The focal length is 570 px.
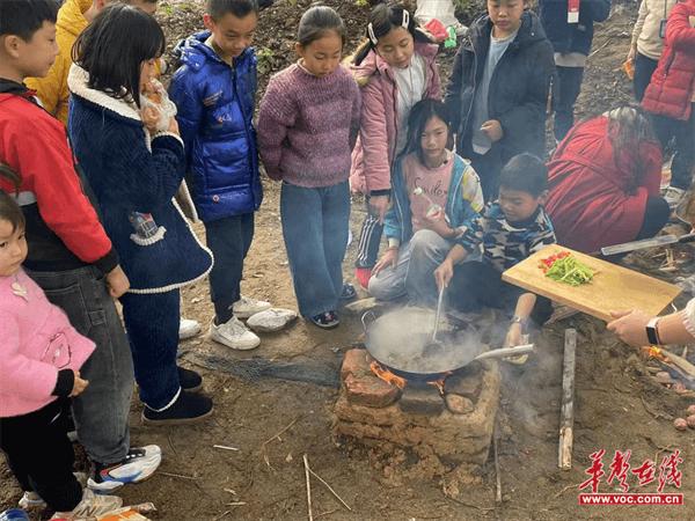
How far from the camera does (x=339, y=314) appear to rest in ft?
16.7

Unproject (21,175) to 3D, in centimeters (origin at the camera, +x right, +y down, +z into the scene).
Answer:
(-136, -35, 238)

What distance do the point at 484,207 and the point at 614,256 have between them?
1.37 m

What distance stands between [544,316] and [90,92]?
12.4ft

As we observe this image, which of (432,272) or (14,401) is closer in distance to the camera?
(14,401)

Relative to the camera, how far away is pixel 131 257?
308 cm

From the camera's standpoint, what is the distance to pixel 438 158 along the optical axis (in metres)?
4.68

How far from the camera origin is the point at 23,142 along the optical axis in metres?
2.31

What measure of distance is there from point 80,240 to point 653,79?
6071mm

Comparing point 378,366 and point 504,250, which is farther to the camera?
point 504,250

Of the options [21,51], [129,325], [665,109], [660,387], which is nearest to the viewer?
[21,51]

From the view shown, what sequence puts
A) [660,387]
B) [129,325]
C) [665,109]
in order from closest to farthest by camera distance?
1. [129,325]
2. [660,387]
3. [665,109]

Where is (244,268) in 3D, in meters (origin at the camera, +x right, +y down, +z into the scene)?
(-1.05, 0.08, 5.84)

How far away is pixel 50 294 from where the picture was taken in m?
2.69

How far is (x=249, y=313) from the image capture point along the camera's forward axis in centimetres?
502

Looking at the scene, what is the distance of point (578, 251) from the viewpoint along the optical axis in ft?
15.8

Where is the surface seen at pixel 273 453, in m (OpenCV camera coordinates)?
(-0.48, 1.26, 3.74)

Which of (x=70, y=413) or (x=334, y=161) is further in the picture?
(x=334, y=161)

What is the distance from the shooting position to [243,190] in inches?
162

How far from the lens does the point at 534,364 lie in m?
4.44

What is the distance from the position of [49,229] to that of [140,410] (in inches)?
74.8

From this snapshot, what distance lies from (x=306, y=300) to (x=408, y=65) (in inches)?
82.3

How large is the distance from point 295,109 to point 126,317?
1.85 metres
